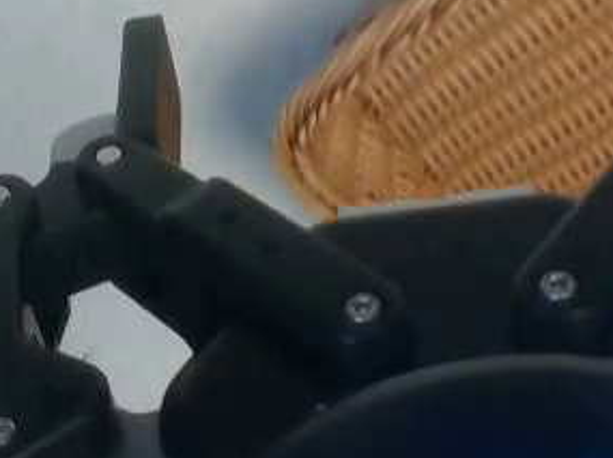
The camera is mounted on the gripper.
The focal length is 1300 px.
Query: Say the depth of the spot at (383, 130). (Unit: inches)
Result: 21.8 inches
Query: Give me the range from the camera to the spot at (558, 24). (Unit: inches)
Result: 21.0 inches
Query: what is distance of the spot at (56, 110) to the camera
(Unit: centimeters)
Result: 54.2 centimeters
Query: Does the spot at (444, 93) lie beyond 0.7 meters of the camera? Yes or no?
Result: no
